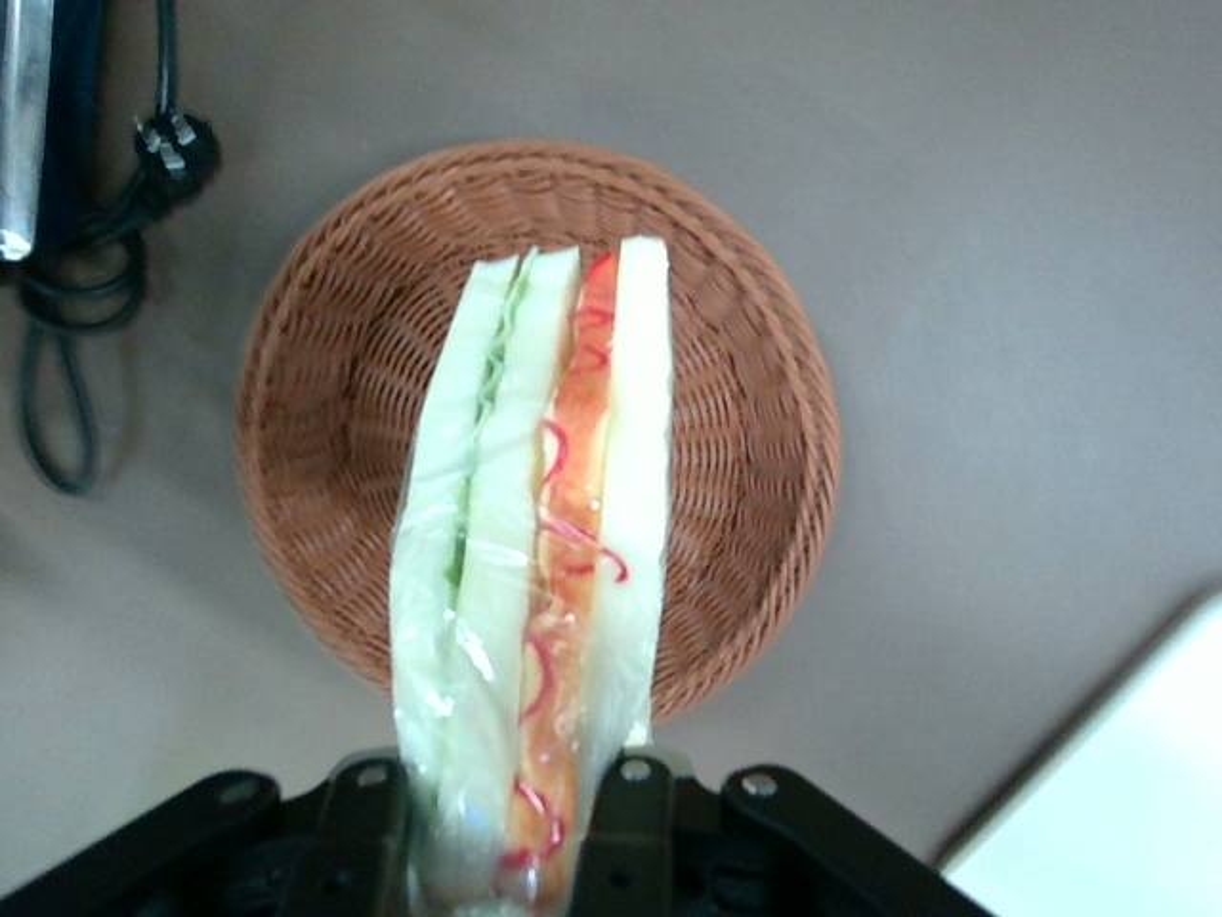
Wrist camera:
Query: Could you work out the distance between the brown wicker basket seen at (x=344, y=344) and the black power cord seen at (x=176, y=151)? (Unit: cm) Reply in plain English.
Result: Best guess: 12 centimeters.
